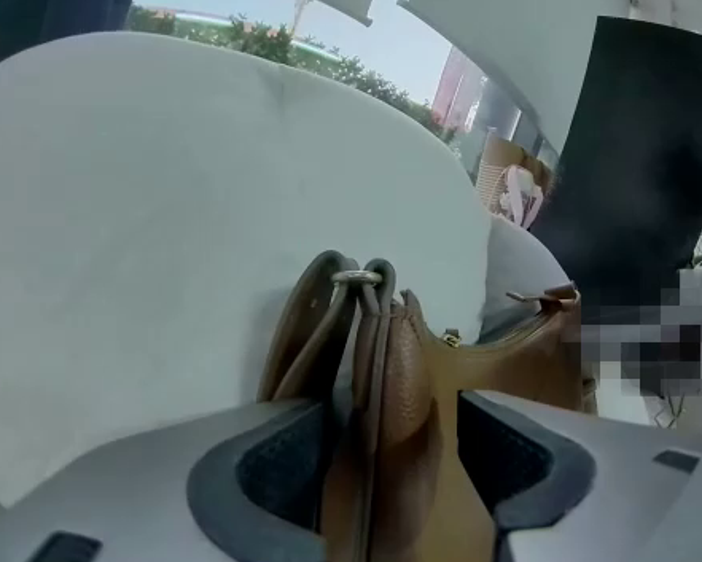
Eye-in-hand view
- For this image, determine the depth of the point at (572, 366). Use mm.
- About 153 mm.
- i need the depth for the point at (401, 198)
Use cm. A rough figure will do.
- About 16 cm.
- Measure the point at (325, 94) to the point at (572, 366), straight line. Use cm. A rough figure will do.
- About 30 cm.
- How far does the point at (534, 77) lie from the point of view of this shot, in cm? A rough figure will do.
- About 50 cm.
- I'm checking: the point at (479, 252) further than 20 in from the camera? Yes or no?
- No.
